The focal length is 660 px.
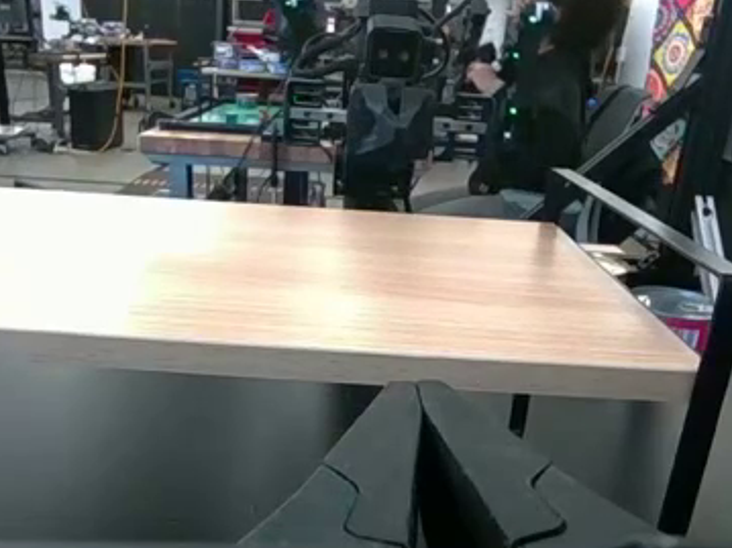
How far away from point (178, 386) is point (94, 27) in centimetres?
358.6

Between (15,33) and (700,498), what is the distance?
3964 mm

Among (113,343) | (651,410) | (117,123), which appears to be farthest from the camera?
(117,123)

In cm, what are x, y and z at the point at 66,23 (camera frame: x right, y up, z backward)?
(-159.2, 133.0, -351.9)

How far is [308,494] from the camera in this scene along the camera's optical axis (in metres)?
0.067

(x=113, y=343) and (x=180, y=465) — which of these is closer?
(x=113, y=343)

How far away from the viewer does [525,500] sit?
2.56 inches

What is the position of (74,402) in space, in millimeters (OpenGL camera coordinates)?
(-196, -86, -437)

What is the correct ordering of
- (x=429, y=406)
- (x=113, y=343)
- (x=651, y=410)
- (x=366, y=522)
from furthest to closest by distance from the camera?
(x=651, y=410) > (x=113, y=343) > (x=429, y=406) > (x=366, y=522)

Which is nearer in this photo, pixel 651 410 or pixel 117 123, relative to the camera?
pixel 651 410

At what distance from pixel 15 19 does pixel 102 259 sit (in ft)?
12.571

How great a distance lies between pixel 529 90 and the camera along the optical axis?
206.7cm

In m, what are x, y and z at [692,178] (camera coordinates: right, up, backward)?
(0.361, 0.106, -0.735)

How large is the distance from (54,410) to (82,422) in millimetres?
26

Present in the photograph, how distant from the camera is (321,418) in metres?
0.438

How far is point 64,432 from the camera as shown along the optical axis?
403 millimetres

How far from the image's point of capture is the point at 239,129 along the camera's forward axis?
2.044 meters

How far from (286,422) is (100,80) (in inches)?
146.27

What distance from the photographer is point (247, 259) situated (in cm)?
30.4

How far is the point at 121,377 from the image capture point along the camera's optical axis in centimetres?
47.0

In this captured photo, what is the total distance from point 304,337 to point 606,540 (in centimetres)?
18.0

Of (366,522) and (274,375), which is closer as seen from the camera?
(366,522)

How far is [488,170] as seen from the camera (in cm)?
218.8
